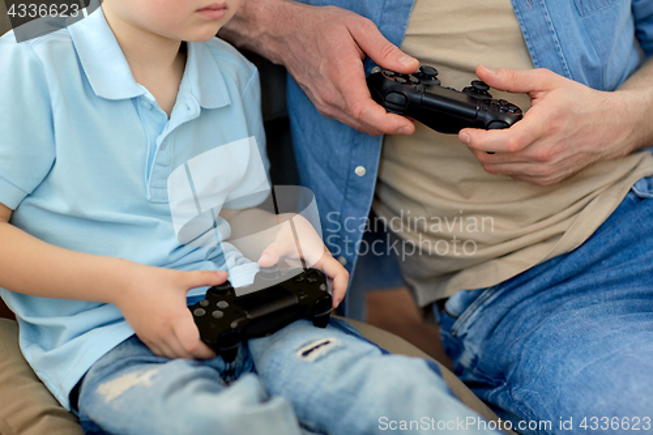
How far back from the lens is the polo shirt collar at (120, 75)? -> 70.8 cm
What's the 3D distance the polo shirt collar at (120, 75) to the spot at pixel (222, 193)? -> 15.8 cm
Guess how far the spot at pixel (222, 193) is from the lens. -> 79.2 cm
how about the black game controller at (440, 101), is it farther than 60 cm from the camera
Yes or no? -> yes
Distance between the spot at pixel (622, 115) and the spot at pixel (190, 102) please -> 44.8 cm
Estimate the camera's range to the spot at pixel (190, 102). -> 74.7 cm
